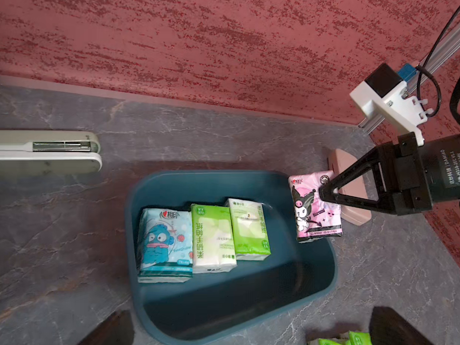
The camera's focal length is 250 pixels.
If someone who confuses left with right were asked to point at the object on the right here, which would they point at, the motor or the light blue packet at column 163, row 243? the light blue packet
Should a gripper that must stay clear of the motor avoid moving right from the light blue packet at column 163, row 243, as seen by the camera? yes
